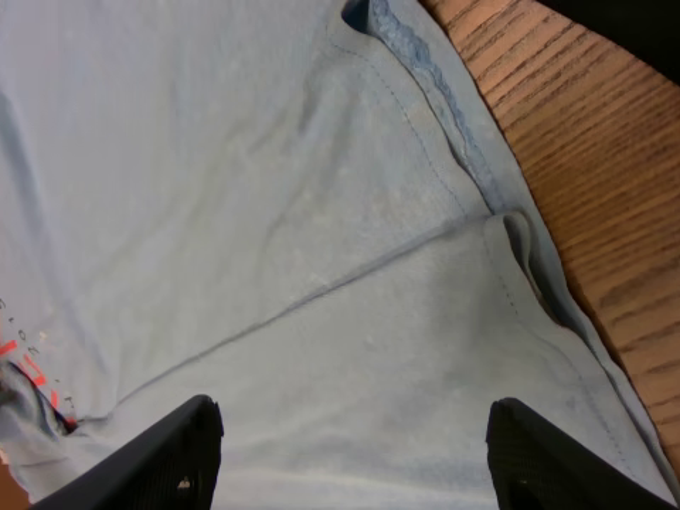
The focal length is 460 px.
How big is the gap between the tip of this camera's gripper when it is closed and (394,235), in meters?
0.100

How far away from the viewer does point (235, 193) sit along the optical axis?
0.217m

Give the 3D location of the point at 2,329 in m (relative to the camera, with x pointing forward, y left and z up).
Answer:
(0.423, 0.307, -0.068)

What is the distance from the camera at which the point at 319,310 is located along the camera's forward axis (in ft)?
0.720

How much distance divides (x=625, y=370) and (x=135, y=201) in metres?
0.245

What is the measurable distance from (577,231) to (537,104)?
0.043 meters

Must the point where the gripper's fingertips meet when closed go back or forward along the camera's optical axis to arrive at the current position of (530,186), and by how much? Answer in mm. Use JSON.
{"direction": "forward", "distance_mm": 55}

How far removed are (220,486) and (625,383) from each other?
287 mm

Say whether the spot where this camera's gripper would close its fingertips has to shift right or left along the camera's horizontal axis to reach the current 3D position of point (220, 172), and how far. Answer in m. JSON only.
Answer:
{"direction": "left", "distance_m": 0.058}

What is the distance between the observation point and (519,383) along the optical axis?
18.1 cm

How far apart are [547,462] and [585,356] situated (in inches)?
4.42

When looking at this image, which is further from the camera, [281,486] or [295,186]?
[281,486]

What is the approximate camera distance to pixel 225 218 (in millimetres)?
227

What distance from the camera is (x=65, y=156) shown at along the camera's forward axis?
272 millimetres

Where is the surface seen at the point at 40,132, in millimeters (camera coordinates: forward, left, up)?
(274, 177, 72)

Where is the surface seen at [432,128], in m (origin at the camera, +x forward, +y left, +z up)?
(0.159, -0.032, 0.044)

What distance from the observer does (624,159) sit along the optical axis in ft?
0.438

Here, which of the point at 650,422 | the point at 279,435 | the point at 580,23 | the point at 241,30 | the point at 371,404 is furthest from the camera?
the point at 279,435

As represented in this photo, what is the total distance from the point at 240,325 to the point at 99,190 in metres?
0.114

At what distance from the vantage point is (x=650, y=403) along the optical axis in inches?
6.20

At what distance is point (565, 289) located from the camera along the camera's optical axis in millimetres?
157

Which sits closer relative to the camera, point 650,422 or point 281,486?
point 650,422

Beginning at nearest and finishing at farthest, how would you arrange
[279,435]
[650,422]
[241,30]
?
[650,422]
[241,30]
[279,435]

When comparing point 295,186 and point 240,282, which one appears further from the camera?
point 240,282

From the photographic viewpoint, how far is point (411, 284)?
0.188m

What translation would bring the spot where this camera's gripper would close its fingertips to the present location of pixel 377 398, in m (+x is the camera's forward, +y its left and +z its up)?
(0.128, -0.016, -0.035)

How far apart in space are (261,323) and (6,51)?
210 millimetres
